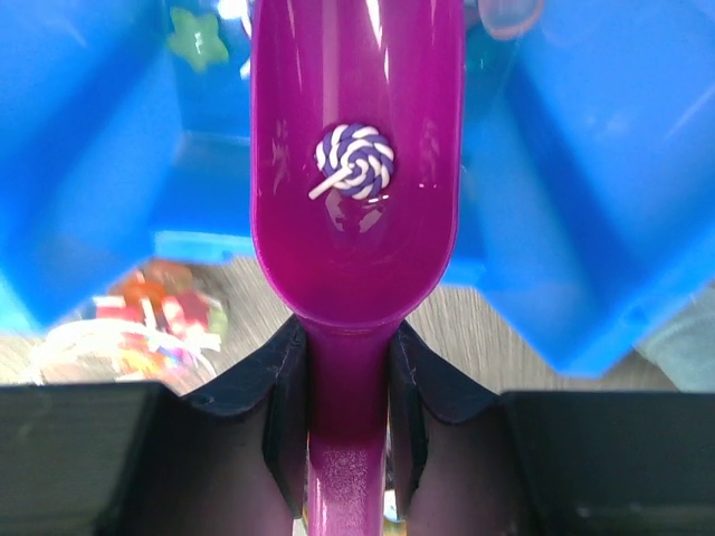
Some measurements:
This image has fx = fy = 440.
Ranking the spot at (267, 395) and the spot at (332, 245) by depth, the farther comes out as the spot at (332, 245).
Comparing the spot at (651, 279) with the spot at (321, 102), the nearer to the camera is the spot at (651, 279).
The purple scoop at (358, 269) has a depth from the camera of 12.8 cm.
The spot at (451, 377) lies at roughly 8.7 cm from the camera.
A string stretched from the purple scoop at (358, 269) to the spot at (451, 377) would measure 5.0 cm.
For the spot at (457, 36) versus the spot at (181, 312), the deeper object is the spot at (181, 312).
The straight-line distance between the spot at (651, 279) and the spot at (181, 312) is 18.7 cm.
